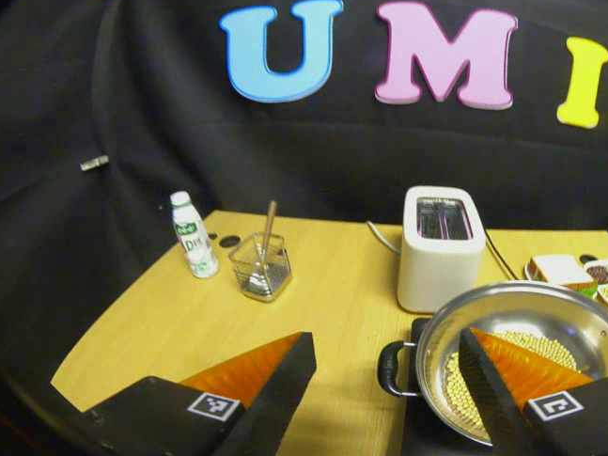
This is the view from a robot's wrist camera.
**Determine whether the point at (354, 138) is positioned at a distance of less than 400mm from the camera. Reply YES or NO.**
NO

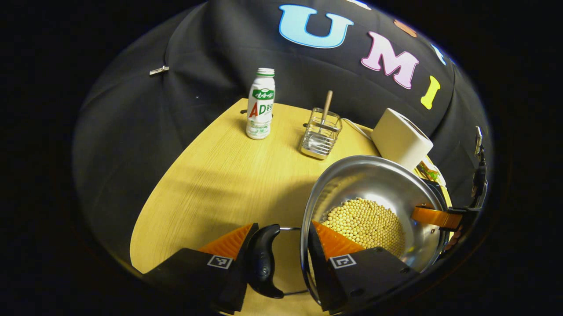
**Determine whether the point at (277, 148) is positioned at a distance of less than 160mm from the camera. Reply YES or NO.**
NO

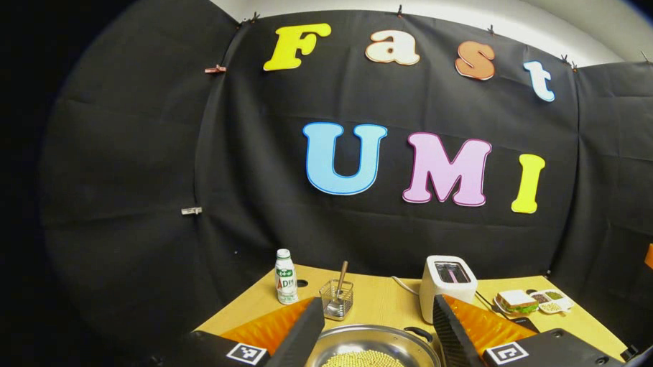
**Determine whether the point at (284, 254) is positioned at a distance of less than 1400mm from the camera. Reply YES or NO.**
YES

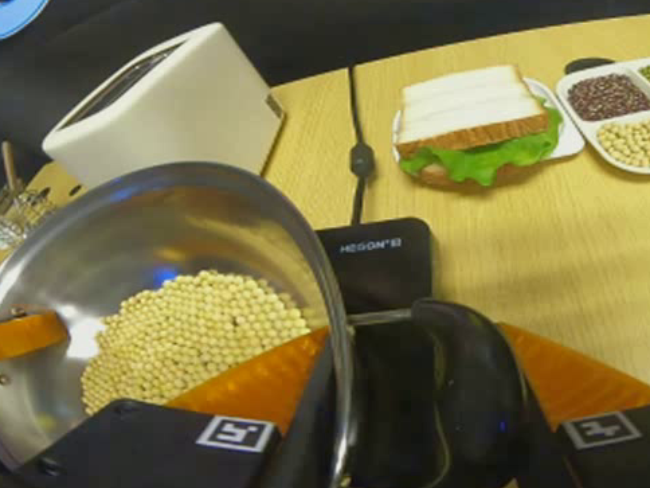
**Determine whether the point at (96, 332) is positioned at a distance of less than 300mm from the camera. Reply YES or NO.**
YES

